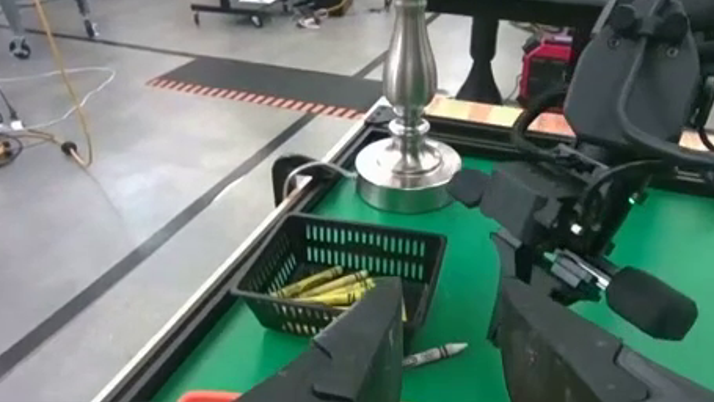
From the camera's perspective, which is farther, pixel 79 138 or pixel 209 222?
pixel 79 138

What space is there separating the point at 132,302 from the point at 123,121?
1.444 m

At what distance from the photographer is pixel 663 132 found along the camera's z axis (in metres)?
0.246

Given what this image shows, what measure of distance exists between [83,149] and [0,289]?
0.969m

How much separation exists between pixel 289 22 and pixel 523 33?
186.3 centimetres

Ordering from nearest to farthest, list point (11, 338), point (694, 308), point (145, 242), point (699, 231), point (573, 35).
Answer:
point (694, 308) → point (699, 231) → point (573, 35) → point (11, 338) → point (145, 242)

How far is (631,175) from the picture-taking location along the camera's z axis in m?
0.275

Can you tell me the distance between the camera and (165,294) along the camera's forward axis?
5.611ft

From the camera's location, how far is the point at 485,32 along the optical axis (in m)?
2.612

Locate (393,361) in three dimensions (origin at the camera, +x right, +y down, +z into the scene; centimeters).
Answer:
(0.6, 2.5, 7.8)

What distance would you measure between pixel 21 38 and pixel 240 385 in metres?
4.263

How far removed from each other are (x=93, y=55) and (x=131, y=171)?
5.707 feet

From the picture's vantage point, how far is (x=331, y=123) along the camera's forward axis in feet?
8.830

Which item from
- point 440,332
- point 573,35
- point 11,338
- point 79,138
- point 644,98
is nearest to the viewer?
point 644,98

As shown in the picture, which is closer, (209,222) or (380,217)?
(380,217)

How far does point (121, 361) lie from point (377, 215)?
4.029 ft

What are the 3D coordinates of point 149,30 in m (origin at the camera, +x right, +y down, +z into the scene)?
(-1.593, -1.320, 4.125)

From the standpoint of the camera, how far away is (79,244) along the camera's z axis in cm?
197.5

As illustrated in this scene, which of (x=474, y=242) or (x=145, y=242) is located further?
(x=145, y=242)

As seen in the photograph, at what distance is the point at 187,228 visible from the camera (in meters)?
2.005

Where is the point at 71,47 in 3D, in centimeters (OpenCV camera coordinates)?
(-201.3, -108.4, 381.5)

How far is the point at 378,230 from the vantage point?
0.466 metres

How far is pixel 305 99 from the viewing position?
2954 millimetres
